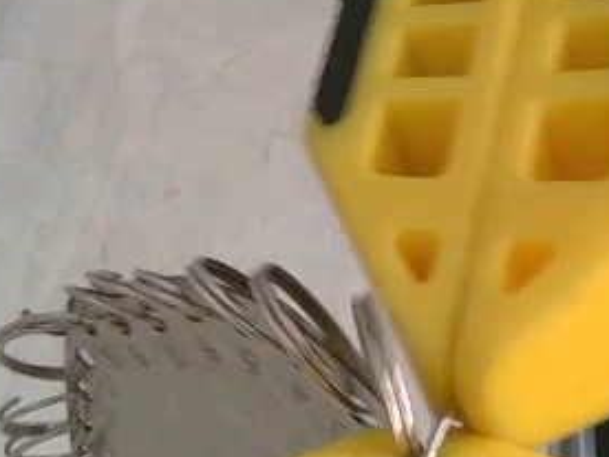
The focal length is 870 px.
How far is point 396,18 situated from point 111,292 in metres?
0.068

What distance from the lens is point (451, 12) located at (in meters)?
0.102

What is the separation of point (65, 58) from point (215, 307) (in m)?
0.404

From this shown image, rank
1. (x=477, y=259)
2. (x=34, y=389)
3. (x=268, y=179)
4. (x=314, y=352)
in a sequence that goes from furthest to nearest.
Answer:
(x=268, y=179) → (x=34, y=389) → (x=314, y=352) → (x=477, y=259)

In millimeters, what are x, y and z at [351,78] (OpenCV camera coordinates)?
(6, -18, 106)

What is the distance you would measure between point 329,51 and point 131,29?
17.22 inches

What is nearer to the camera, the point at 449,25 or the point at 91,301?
the point at 449,25

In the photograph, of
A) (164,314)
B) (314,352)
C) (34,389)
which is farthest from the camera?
(34,389)

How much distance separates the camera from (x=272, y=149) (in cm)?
50.6

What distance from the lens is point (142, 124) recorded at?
0.488m

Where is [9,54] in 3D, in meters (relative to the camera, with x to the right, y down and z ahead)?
(-0.159, -0.096, 0.486)

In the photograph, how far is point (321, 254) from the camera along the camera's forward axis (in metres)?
0.477

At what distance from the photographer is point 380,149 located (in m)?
0.100

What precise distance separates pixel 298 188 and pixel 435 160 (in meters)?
0.396

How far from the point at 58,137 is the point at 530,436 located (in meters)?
0.413

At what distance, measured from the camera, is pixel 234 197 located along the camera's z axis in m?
0.480

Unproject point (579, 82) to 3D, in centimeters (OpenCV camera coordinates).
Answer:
(2.9, -1.6, 8.9)

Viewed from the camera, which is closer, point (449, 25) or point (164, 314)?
point (449, 25)

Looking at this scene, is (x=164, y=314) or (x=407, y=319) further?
(x=164, y=314)

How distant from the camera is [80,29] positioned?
0.511 metres

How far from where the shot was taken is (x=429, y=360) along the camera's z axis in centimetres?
8.6

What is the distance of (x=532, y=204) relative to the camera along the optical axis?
3.40 inches
